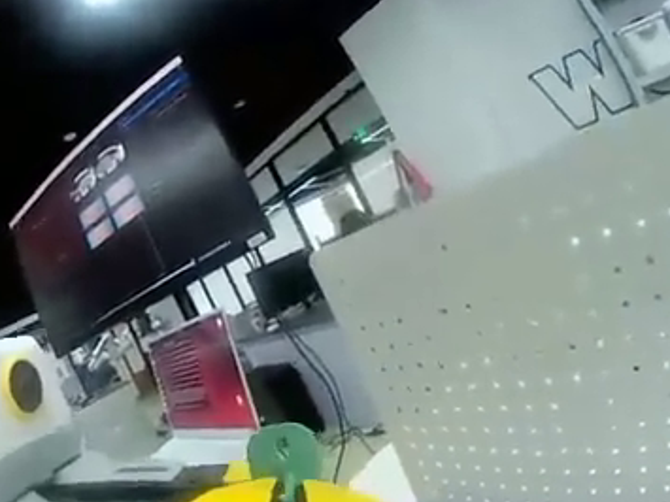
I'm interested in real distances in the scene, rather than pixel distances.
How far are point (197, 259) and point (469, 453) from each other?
482 millimetres

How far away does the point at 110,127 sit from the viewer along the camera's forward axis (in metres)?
0.62

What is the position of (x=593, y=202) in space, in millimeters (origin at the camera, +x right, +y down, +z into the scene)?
(173, -36, 225)

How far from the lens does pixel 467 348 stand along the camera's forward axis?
1.084ft

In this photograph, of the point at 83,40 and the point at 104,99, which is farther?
the point at 104,99

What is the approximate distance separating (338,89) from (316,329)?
243.6 cm

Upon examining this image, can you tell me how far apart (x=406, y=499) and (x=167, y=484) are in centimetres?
47.7

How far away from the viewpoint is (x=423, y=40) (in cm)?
256.0

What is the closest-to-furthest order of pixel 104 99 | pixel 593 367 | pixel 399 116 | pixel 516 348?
pixel 593 367, pixel 516 348, pixel 104 99, pixel 399 116

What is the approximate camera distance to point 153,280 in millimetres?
634

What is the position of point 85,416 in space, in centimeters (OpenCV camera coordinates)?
(-257.9, 169.5, 332.0)

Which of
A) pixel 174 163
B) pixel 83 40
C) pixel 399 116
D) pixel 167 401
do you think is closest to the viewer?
pixel 174 163

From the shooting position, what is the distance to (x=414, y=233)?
1.095 ft

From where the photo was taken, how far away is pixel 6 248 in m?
3.27

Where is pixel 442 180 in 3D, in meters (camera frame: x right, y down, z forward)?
(0.779, -0.516, 2.788)

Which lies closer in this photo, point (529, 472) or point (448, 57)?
point (529, 472)

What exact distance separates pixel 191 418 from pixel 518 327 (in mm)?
727

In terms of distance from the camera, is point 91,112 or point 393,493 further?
point 91,112

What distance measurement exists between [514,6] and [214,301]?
4.73 metres

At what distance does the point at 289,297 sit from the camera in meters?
3.01

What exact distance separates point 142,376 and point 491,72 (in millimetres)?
4310

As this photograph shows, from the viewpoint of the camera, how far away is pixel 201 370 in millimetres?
733

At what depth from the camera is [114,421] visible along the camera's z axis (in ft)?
11.22
